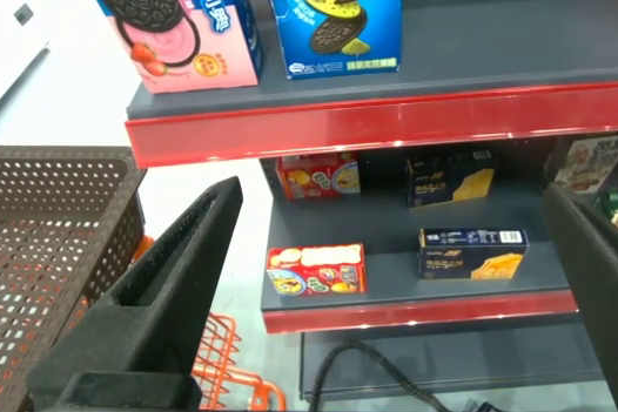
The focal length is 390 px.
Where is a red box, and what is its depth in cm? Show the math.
Position in the image: (316, 268)
Edges: (268, 272), (364, 267)
Apparent size = √((364 - 268)² + (272 - 267)²) = 96 px
Physical size ≈ 16.6 cm
Depth = focal length × physical size / apparent size = 390 × 16.6 / 96 = 67.4 cm
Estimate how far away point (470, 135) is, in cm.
31.9
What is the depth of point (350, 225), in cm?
78.9
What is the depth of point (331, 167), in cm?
78.3
